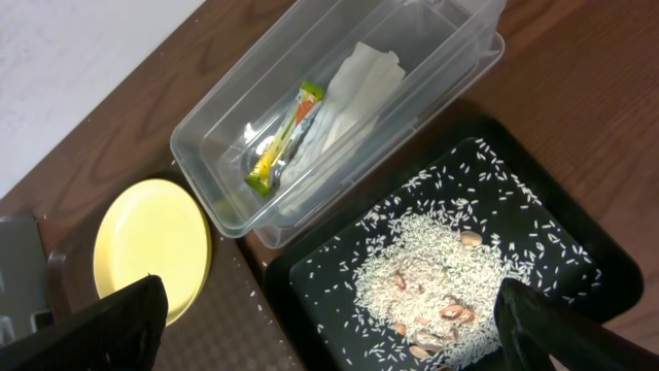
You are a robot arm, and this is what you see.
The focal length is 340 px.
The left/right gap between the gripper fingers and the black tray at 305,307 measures 2.4 centimeters to the left.
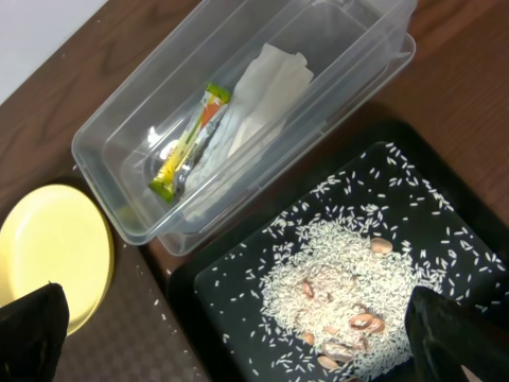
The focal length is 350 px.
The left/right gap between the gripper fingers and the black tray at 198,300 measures 3.7 centimeters to the left.
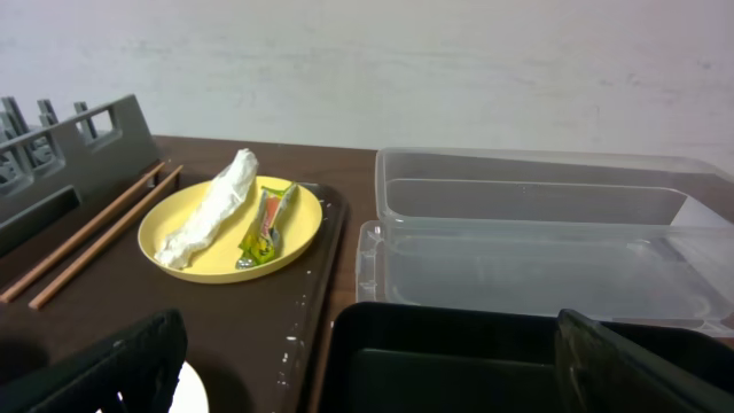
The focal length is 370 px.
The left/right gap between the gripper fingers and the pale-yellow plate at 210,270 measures 14.6 centimeters to the left.
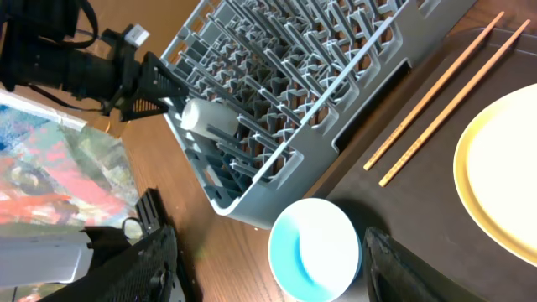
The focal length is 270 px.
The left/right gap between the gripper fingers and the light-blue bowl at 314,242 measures 6.3 centimeters to the right.
